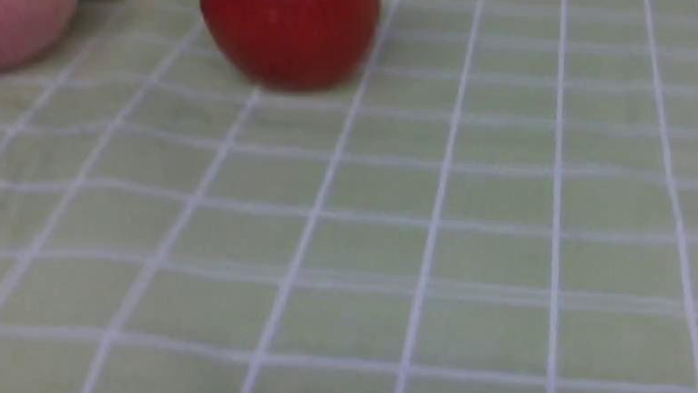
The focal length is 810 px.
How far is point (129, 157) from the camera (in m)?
0.344
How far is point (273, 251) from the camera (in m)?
0.305
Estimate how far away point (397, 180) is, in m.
0.340
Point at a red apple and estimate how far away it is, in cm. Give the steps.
Location: (289, 3)
Opposite edges: (200, 6), (380, 6)
Size in pixels = 380 - 200 = 180 px
Real size ≈ 7.9 cm
Distance = focal length * real size / size in pixels = 810 * 7.9 / 180 = 35.5 cm
